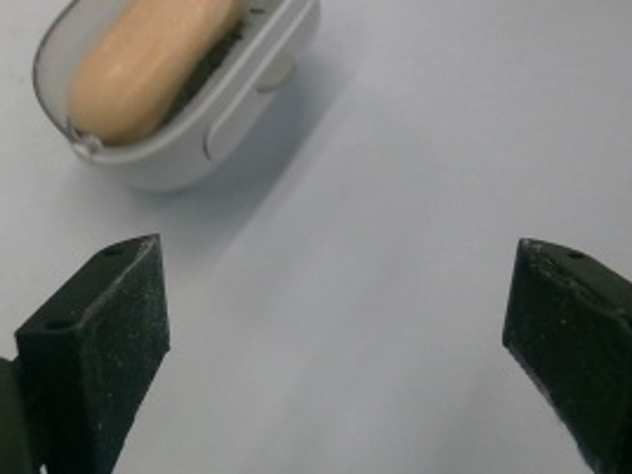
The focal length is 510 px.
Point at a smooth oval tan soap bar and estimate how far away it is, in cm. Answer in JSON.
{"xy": [135, 69], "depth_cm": 18.7}
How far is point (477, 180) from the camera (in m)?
0.243
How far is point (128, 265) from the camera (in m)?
0.092
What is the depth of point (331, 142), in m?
0.251
